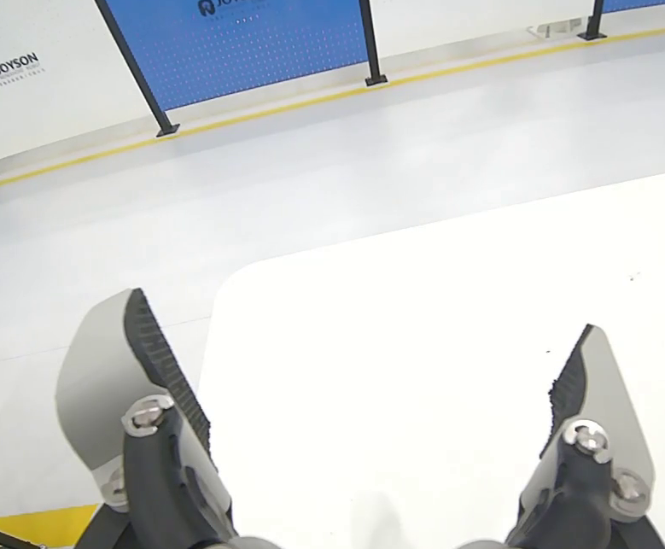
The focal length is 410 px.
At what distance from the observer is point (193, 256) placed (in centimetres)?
164.1

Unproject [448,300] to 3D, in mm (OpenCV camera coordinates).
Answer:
(103, 23, 357)

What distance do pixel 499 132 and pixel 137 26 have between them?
6.339 feet

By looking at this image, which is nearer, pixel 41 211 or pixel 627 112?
pixel 627 112

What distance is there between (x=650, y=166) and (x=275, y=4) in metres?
1.993

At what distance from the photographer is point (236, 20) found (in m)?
2.292

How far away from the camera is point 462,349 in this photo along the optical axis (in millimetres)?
318

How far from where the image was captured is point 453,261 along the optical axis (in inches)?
15.30

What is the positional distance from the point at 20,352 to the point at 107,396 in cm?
174.6

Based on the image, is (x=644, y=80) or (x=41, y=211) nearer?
(x=644, y=80)

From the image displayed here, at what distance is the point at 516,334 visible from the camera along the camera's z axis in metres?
0.315

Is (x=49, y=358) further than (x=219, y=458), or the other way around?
(x=49, y=358)

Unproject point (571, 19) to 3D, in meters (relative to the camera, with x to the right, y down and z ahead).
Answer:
(1.434, -1.545, 2.406)

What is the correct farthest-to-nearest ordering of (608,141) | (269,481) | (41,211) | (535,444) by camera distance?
(41,211) → (608,141) → (269,481) → (535,444)

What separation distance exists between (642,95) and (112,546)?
8.284 feet

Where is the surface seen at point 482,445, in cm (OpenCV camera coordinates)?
(10.2, 11.5, 26.1)

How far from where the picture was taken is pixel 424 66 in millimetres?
2569

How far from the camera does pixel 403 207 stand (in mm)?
1590

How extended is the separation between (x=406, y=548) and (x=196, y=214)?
179.5cm

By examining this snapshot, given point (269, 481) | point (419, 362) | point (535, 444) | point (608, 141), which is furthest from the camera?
point (608, 141)

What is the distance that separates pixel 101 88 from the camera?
2.368 meters

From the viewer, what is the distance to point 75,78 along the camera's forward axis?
7.596ft

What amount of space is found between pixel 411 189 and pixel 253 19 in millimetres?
1418
